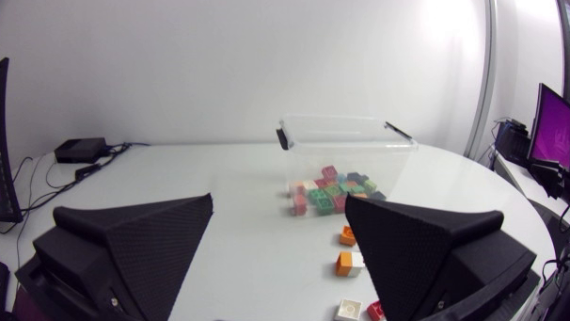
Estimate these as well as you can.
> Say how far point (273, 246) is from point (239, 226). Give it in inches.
3.3 in.
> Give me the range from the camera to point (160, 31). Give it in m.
0.528 m.
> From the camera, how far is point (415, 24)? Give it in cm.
66.3 cm.
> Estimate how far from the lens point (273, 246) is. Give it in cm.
37.6 cm.
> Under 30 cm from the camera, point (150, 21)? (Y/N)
N.
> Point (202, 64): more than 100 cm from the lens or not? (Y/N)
N.
